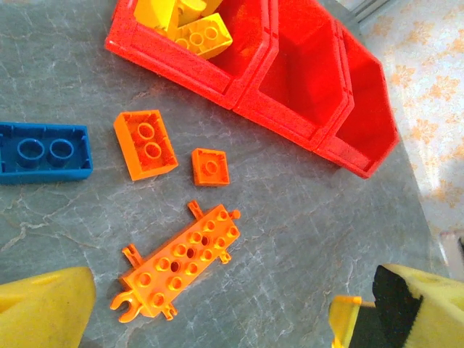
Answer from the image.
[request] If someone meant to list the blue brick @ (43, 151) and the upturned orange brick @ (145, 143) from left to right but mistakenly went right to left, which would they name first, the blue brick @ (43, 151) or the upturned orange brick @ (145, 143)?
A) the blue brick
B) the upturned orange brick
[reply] B
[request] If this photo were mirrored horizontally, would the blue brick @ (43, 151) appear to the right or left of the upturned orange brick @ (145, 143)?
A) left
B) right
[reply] B
